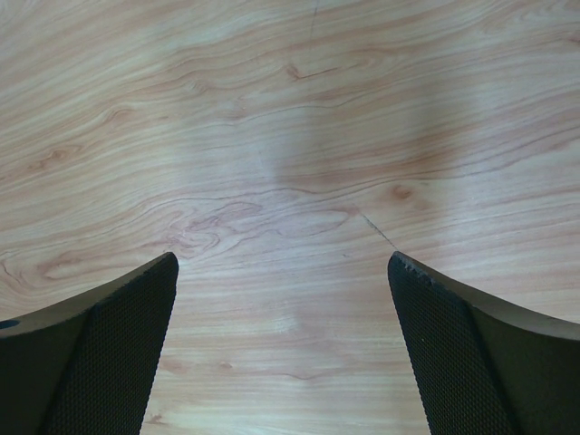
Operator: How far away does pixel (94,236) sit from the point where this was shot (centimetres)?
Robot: Around 25.5 centimetres.
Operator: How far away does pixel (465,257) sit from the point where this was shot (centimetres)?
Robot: Around 18.6 centimetres.
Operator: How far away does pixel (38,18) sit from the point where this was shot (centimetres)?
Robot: Around 20.6 centimetres.
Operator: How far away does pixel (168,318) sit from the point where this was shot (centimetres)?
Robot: Around 14.2 centimetres.
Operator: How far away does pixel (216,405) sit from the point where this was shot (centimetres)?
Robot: Around 28.2 centimetres.
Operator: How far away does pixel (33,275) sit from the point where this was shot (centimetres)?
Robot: Around 29.0 centimetres.
